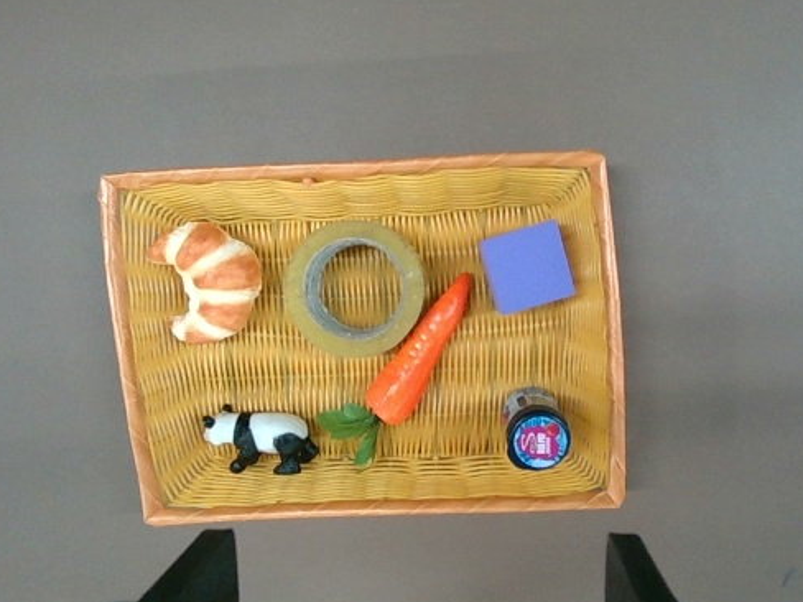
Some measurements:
Q1. Up or down from the gripper's aim in the wrist cam: how far to the tape located at (303, 278)?
A1. 73 mm up.

Q2. What left-right shift would put the TCP in line with the tape located at (303, 278)?
A2. 115 mm left.

Q3. Along the line the hand is pointing, how far ahead of the fingertips does the basket located at (443, 463) lie?
A3. Approximately 392 mm.

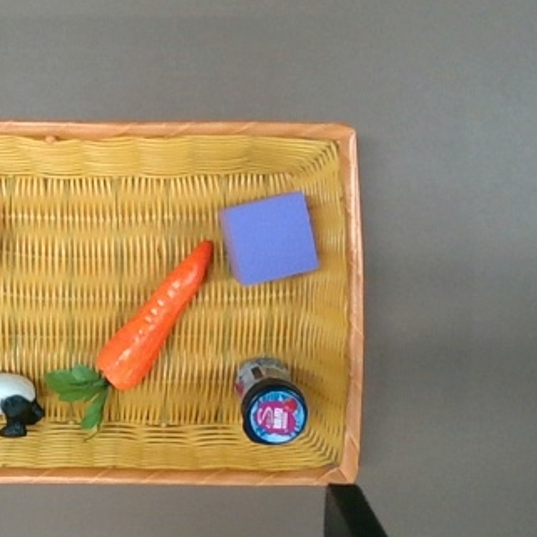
Q4. Up or down from the gripper's aim in the wrist cam: how far to the basket located at (99, 206)?
A4. 87 mm up.

Q5. What left-right shift would put the TCP in line with the basket located at (99, 206)?
A5. 53 mm left.

Q6. Along the line the hand is pointing, how far ahead of the fingertips does the basket located at (99, 206) lie?
A6. Approximately 392 mm.

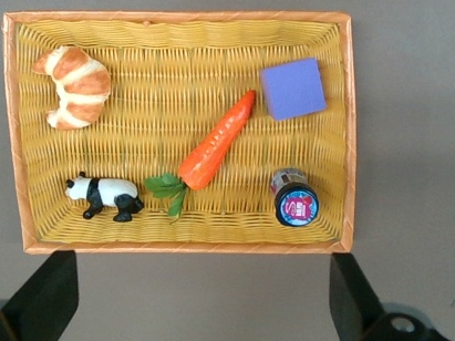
Q7. Up or down from the gripper's aim in the wrist cam: how far to the basket located at (181, 66)?
A7. 90 mm up.

Q8. What left-right shift would put the TCP in line with the basket located at (181, 66)?
A8. 53 mm left.

Q9. Along the line the hand is pointing, how far ahead of the fingertips does the basket located at (181, 66) lie?
A9. Approximately 388 mm.

